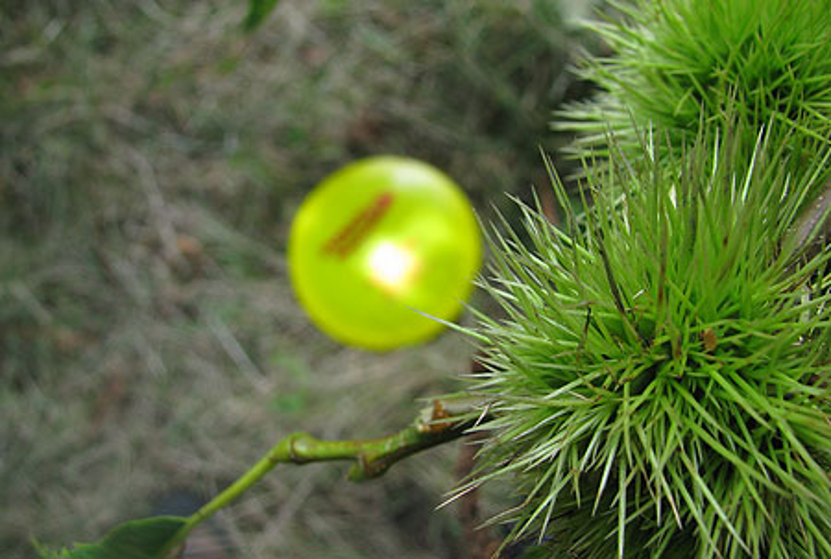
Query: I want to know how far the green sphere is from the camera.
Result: around 255 mm
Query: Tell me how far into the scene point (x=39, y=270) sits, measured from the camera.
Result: around 319 mm
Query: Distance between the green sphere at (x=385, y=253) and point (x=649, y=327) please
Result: around 118 mm
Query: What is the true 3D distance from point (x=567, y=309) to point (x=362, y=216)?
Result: around 120 mm
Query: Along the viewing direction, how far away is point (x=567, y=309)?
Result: around 143 mm
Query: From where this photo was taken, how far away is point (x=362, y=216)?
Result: around 258 mm
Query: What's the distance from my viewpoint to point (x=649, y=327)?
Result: around 142 mm
